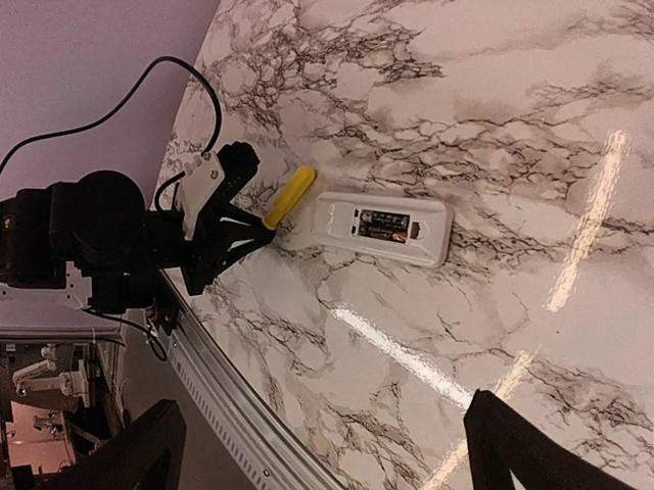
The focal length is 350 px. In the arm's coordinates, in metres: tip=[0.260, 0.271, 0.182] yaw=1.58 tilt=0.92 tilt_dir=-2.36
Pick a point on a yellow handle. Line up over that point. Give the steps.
Yellow handle: pixel (302, 178)
Spot straight below the gripper: (492, 340)
Offset right in the image ~ -0.172 m
Offset up in the image ~ 0.150 m
Image right, in the arm's axes = (cos(yaw), sin(yaw)) = (cos(1.58), sin(1.58)) = (-0.009, 1.000)
Image up, in the arm's axes = (-sin(yaw), cos(yaw)) = (-1.000, -0.009)
Move = offset right * image right + offset up * image up = -0.172 * (-0.009, 1.000) + 0.150 * (-1.000, -0.009) = (-0.148, -0.173) m
Goal = tip + move = (0.260, 0.271) + (-0.148, -0.173) = (0.112, 0.098) m
Distance to move = sqrt((-0.148)**2 + (-0.173)**2) = 0.228 m
Lined up before the move (within 0.02 m)? 0.228 >= 0.02, so no
